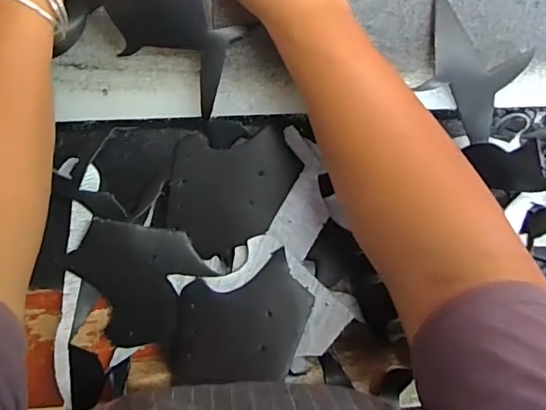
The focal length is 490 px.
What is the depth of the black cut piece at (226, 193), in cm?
41.0
